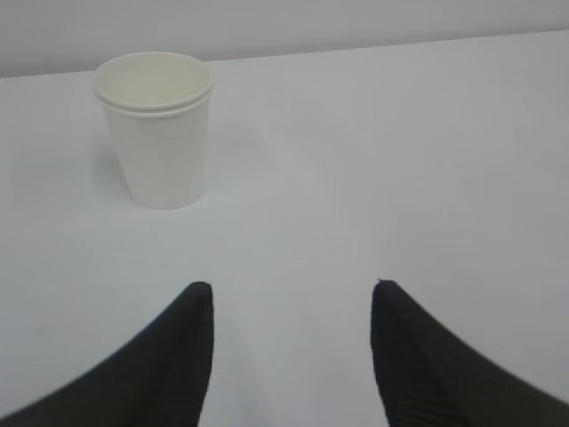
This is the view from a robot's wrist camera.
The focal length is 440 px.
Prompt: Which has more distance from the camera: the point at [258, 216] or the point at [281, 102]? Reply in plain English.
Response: Looks like the point at [281, 102].

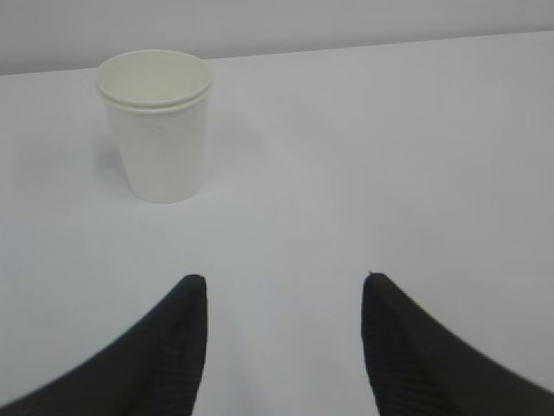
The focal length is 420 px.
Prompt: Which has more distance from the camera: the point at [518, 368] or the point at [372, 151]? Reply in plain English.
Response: Looks like the point at [372, 151].

